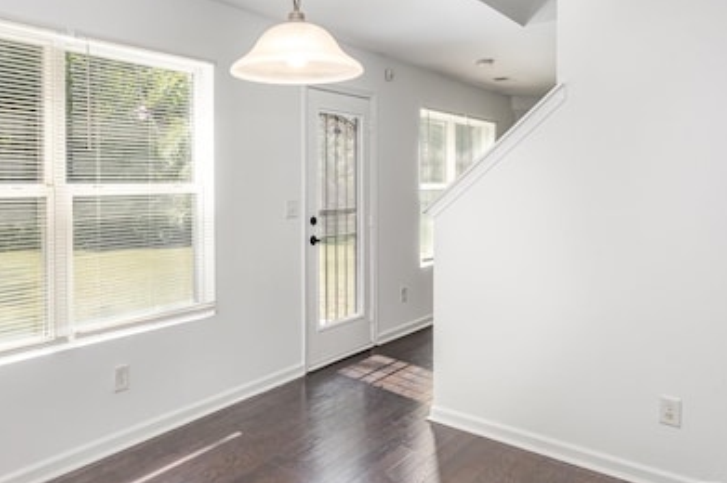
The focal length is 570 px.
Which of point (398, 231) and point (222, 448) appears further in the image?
point (398, 231)

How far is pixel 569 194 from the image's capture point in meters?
2.90

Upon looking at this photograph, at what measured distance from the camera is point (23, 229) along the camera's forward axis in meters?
2.47

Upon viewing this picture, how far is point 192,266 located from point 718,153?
2661 millimetres

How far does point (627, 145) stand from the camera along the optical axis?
9.01ft

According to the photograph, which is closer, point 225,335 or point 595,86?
point 595,86

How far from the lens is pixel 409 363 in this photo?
178 inches

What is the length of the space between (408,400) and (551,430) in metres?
0.94

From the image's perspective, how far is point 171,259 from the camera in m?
3.21

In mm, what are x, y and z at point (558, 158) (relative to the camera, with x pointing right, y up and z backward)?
(937, 413, -2914)

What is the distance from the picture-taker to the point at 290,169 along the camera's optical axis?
3.87 metres

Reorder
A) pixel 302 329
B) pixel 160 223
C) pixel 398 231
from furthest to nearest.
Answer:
1. pixel 398 231
2. pixel 302 329
3. pixel 160 223

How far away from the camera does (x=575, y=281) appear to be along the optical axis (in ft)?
9.63

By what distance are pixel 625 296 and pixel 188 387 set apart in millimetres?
2313

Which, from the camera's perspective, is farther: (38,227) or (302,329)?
(302,329)

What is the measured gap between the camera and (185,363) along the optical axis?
3.23 meters

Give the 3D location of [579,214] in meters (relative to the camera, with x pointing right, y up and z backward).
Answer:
(1.02, 0.14, -2.90)

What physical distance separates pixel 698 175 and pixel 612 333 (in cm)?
80

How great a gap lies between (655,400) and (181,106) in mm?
2790

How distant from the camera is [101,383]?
279cm

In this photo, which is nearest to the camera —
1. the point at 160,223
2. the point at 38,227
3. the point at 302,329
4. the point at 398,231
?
the point at 38,227

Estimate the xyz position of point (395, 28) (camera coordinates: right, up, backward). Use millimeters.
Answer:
(209, 1487, -3938)

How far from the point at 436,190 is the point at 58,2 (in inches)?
158
